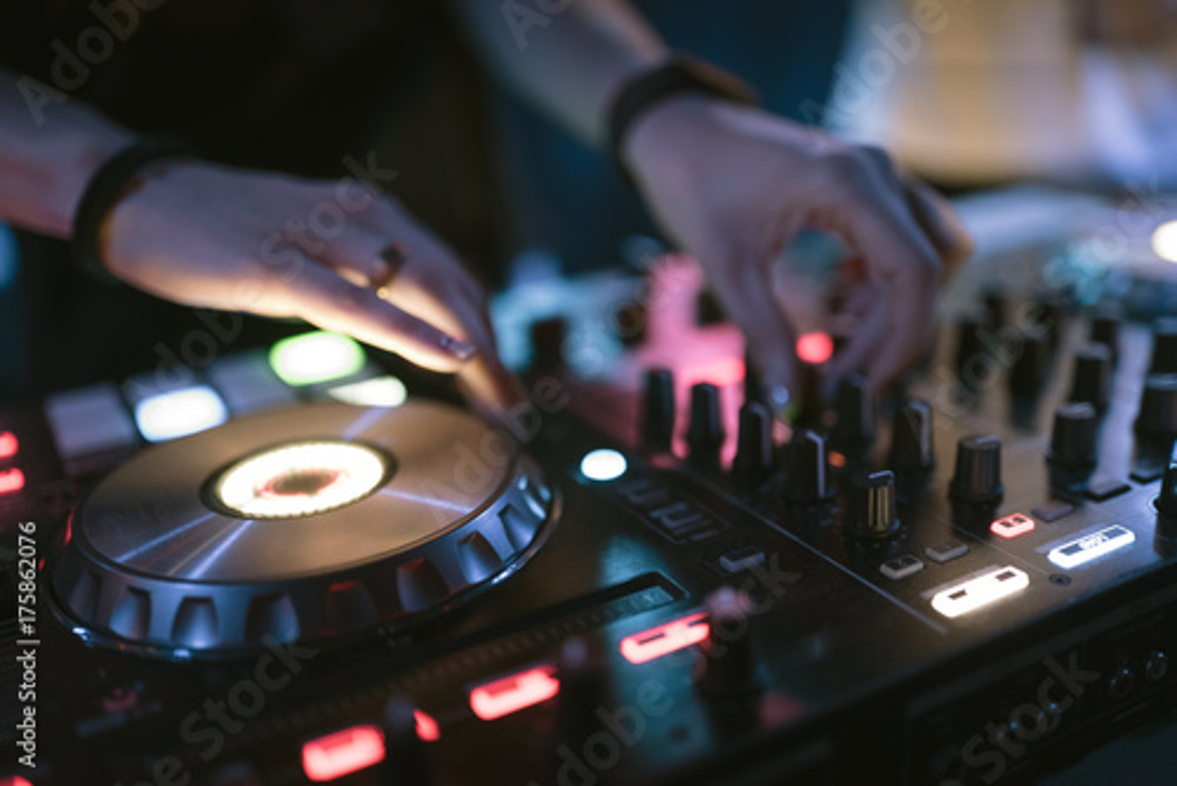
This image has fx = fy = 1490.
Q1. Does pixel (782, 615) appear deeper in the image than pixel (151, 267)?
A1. No

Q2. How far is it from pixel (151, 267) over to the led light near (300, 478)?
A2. 11.0 centimetres

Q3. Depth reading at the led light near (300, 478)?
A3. 45.7 centimetres

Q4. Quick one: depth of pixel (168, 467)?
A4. 46.1 centimetres

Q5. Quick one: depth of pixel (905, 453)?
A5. 47.4 centimetres

